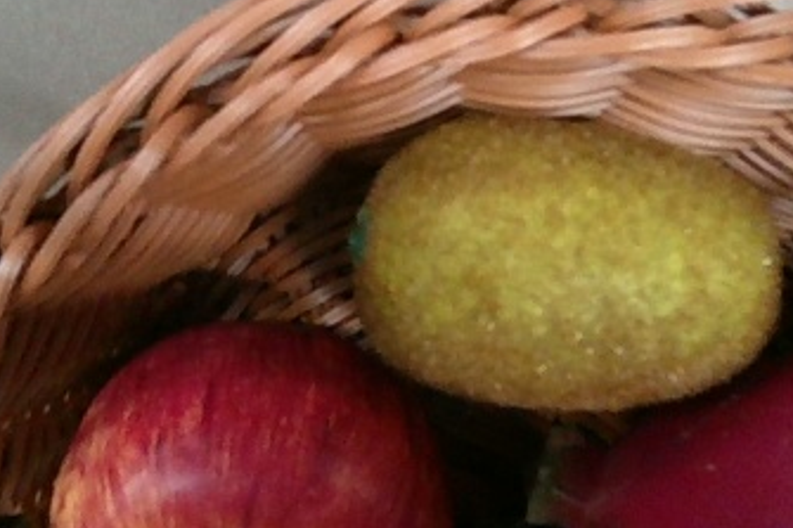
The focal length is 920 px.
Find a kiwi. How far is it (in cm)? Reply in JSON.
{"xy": [552, 264], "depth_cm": 12.5}
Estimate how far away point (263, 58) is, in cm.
12.1
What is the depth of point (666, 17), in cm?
12.1
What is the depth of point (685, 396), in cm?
14.8
